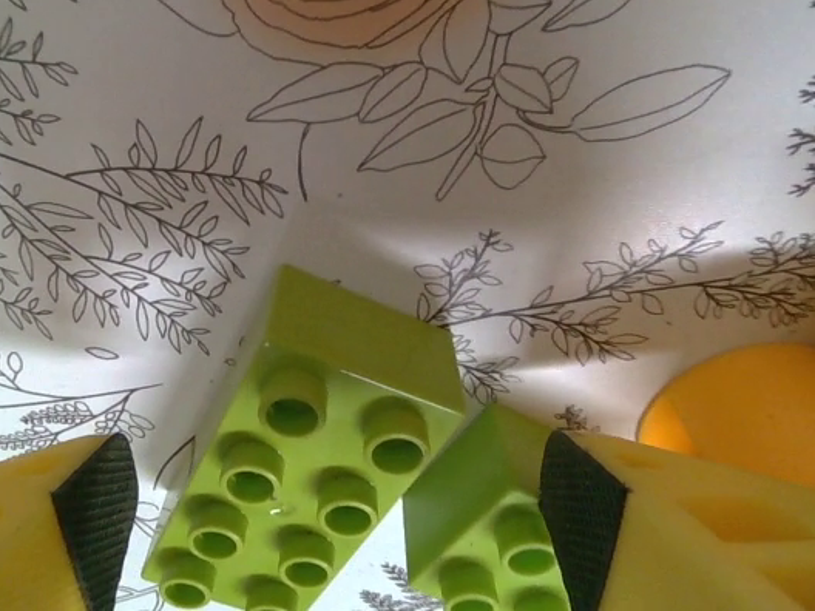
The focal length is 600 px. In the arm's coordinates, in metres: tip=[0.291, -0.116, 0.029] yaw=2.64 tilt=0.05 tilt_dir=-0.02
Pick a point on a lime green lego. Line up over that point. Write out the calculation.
Lime green lego: pixel (346, 403)
Where the gripper would land: (337, 461)
Gap right in the image ≈ 0.001 m
Gap up in the image ≈ 0.014 m
Image right, in the arm's axes = (cos(yaw), sin(yaw)) = (cos(2.64), sin(2.64)) = (-0.877, 0.481)
Image up, in the arm's axes = (-sin(yaw), cos(yaw)) = (-0.481, -0.877)
Move = gap right × image right + gap up × image up = 0.001 × (-0.877, 0.481) + 0.014 × (-0.481, -0.877) = (-0.008, -0.012) m
New position = tip + move = (0.291, -0.116) + (-0.008, -0.012) = (0.283, -0.128) m
Distance to move = √((-0.008)² + (-0.012)²) = 0.014 m
Already lined up (within 0.02 m)? 0.014 < 0.02, so yes
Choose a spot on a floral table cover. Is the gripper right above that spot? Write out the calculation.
Floral table cover: pixel (500, 101)
Where the gripper would land: (337, 461)
Gap right in the image ≈ 0.023 m
Gap up in the image ≈ 0.052 m
Image right, in the arm's axes = (cos(yaw), sin(yaw)) = (cos(2.64), sin(2.64)) = (-0.877, 0.481)
Image up, in the arm's axes = (-sin(yaw), cos(yaw)) = (-0.481, -0.877)
Move = gap right × image right + gap up × image up = 0.023 × (-0.877, 0.481) + 0.052 × (-0.481, -0.877) = (-0.045, -0.035) m
New position = tip + move = (0.291, -0.116) + (-0.045, -0.035) = (0.246, -0.151) m
Distance to move = √((-0.045)² + (-0.035)²) = 0.057 m
Lined up (within 0.02 m)? 0.057 ≥ 0.02, so no
